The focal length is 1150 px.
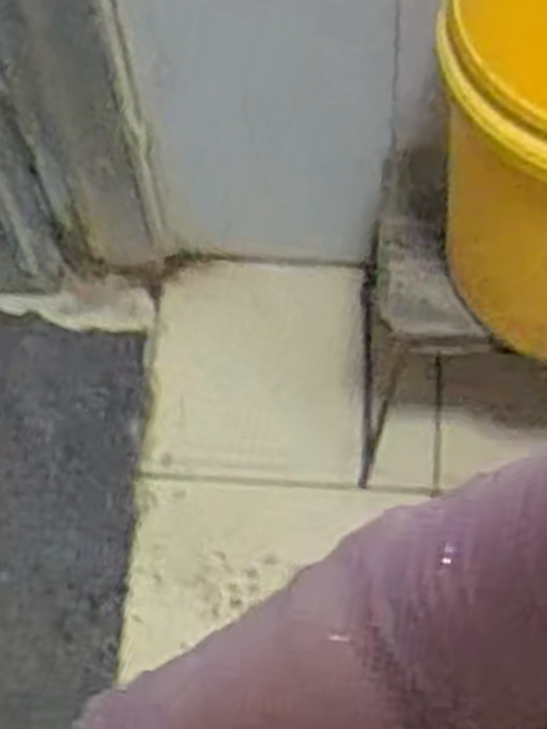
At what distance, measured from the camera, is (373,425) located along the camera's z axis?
1.082m

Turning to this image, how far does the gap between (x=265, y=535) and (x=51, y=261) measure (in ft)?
1.237

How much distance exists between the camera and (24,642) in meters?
1.020

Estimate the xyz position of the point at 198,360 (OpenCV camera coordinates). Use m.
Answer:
(-0.078, -0.004, 1.208)

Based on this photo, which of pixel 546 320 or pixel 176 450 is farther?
pixel 176 450

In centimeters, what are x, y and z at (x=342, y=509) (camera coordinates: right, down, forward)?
(6.5, 13.8, 108.8)

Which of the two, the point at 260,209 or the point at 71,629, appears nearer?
the point at 71,629

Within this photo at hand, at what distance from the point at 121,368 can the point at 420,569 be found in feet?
2.707

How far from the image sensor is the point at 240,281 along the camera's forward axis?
125.3 cm

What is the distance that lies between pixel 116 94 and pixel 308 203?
0.739 ft

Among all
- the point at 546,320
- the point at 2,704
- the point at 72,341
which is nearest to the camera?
the point at 546,320

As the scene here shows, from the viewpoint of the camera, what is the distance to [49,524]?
1.094 meters

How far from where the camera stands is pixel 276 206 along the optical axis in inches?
46.89

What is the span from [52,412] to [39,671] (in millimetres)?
271

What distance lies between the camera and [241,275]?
1253 mm

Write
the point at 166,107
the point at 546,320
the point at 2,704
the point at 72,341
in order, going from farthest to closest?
the point at 72,341
the point at 166,107
the point at 2,704
the point at 546,320

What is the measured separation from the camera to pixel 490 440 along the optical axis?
1103 millimetres

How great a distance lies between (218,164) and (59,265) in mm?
210

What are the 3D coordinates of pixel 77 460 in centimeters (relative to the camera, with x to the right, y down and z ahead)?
(-19.1, 9.5, 113.5)

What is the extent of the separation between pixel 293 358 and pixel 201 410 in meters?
0.119

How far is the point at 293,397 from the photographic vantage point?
47.99 inches

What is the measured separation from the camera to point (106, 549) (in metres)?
1.088
